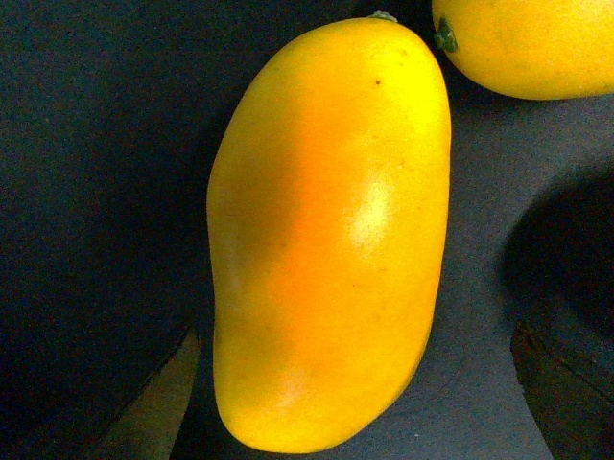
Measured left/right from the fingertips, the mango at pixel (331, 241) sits 0.003 m left.
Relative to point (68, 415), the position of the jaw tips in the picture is higher.
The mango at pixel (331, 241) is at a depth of 0.076 m.
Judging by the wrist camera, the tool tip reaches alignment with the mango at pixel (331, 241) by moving up.
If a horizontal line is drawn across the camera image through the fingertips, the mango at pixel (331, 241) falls above it.
